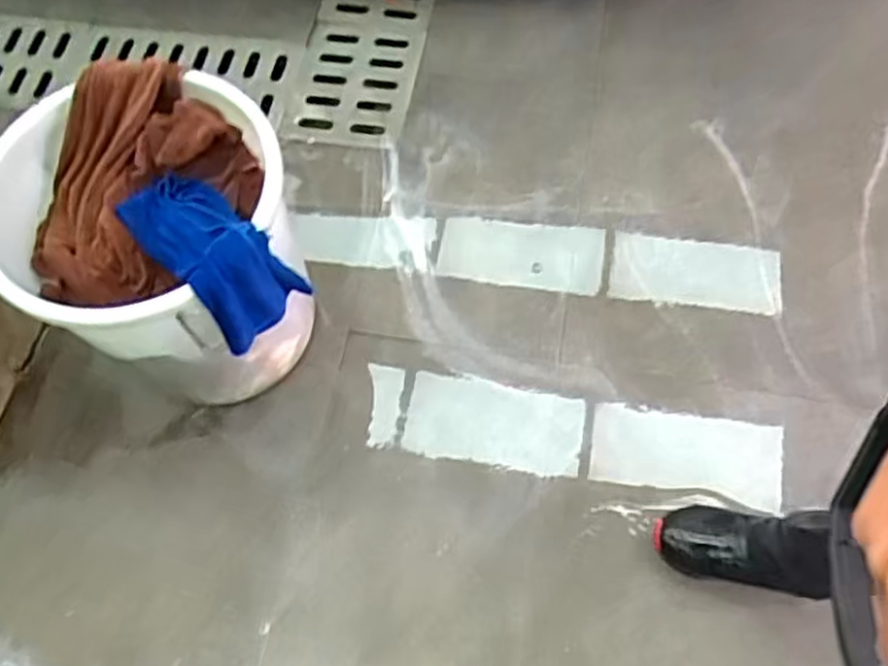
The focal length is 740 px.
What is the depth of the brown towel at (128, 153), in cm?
104.4
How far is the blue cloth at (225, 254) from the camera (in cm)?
99.7
